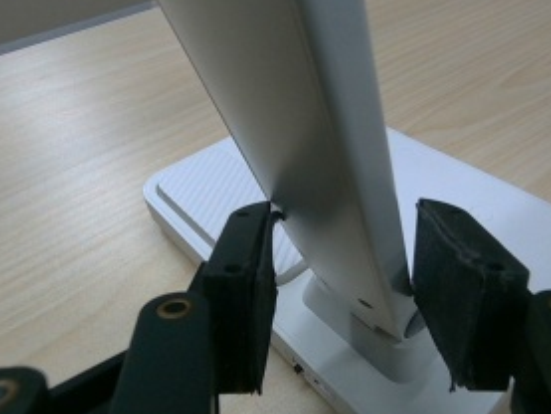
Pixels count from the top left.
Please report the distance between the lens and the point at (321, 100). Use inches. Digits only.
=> 2.1
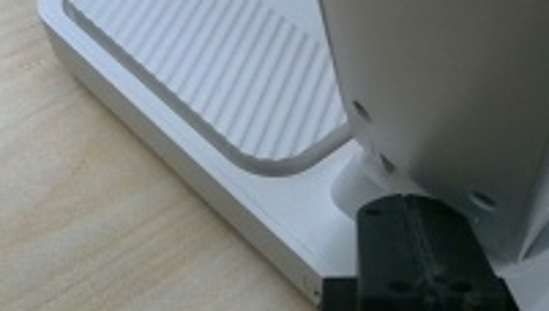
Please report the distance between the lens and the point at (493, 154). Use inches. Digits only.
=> 2.6
